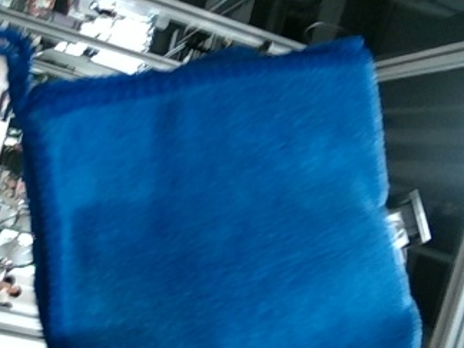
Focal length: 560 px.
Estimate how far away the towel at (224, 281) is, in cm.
19.0
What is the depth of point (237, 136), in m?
0.188
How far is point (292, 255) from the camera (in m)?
0.183
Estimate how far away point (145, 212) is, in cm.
17.9
